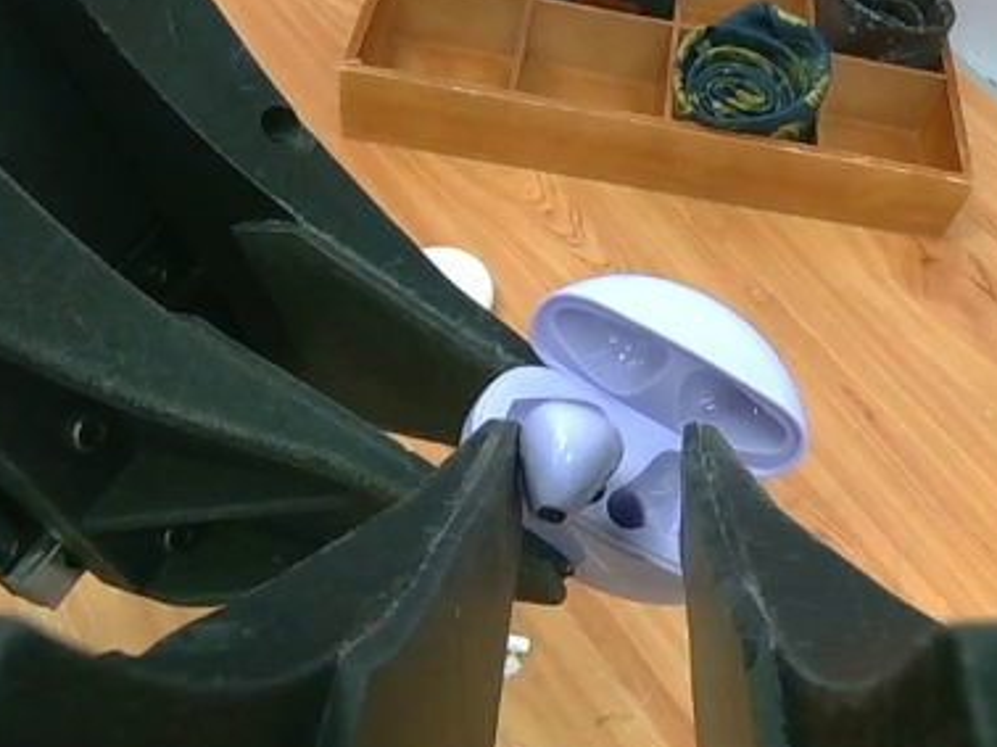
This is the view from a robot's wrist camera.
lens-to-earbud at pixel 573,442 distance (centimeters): 15.0
